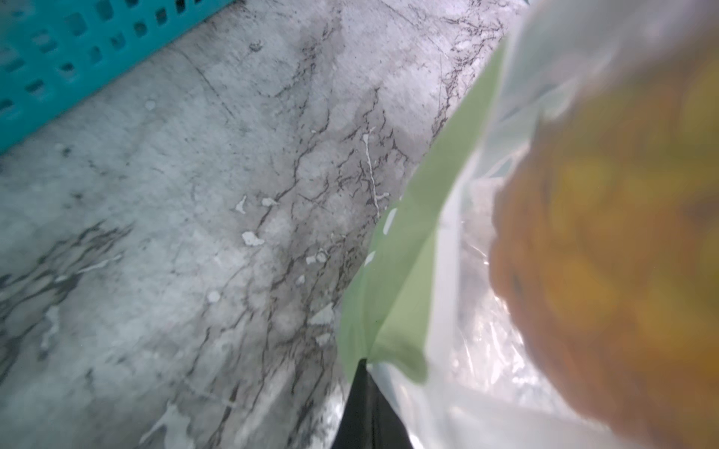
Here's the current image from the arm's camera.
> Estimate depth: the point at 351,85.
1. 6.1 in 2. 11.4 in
1.
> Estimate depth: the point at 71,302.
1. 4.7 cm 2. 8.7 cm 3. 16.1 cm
2.
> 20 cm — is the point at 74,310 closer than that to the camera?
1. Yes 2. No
1.
